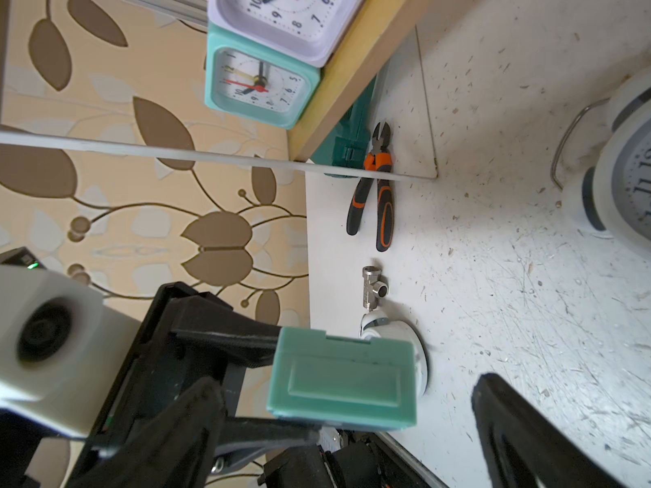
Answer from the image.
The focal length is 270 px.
camera range to point 643,141 ... 11.9 cm.
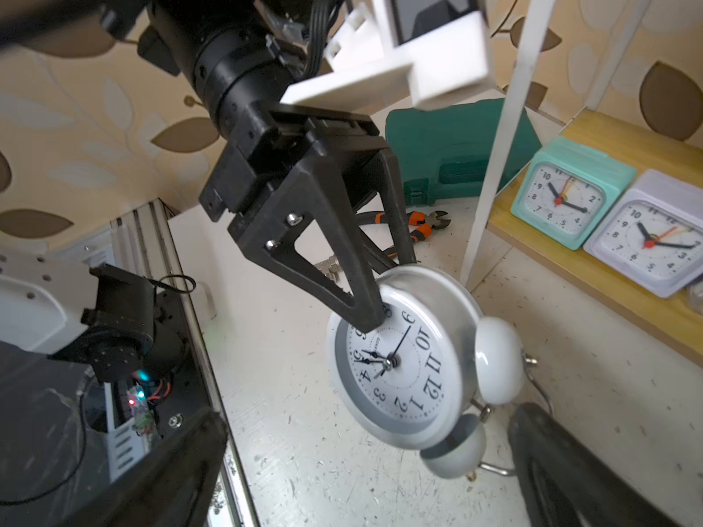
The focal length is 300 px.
camera range to point 589,380 ... 32.5 cm.
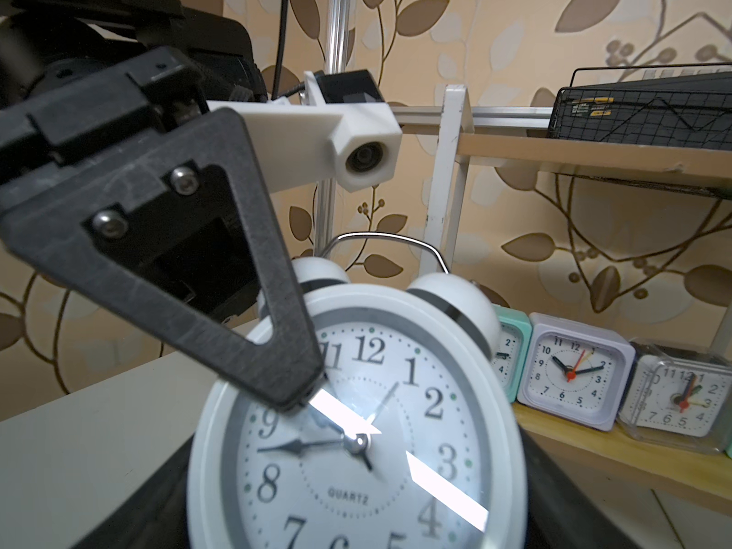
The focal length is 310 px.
camera range to point 514,153 ... 19.0 cm.
